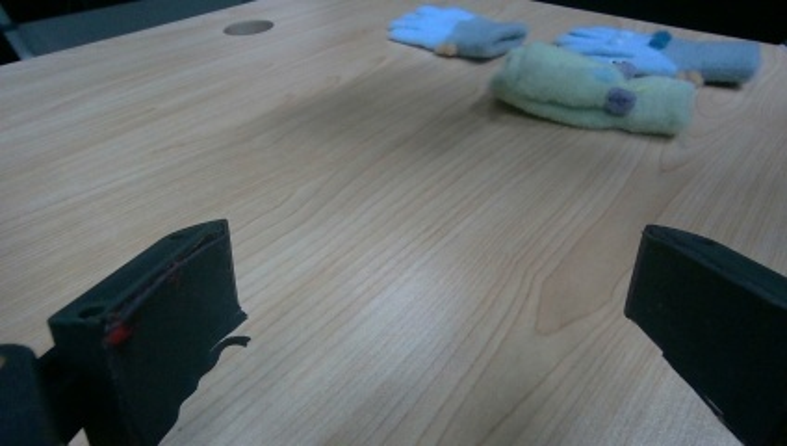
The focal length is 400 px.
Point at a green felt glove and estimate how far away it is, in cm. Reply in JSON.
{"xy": [568, 88], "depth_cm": 23.4}
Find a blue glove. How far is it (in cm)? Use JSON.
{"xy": [446, 30], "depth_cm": 34.6}
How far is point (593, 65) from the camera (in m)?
0.245
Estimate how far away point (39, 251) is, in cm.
17.7
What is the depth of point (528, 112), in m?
0.257
